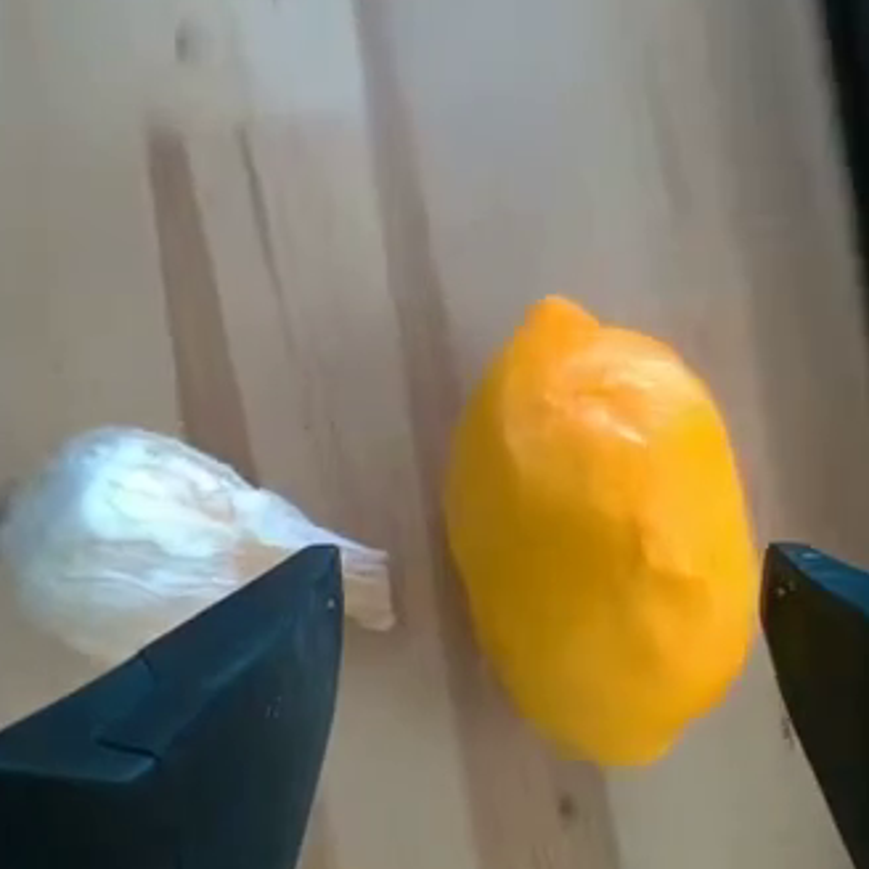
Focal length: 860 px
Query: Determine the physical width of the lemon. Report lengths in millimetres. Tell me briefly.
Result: Best guess: 48 mm.
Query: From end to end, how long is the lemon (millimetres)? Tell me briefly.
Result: 74 mm end to end.
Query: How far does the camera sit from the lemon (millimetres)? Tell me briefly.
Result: Roughly 124 mm from the viewpoint.
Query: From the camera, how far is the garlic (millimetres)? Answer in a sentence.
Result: It's roughly 130 mm from the lens.
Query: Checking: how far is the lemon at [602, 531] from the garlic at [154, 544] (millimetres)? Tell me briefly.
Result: 68 mm
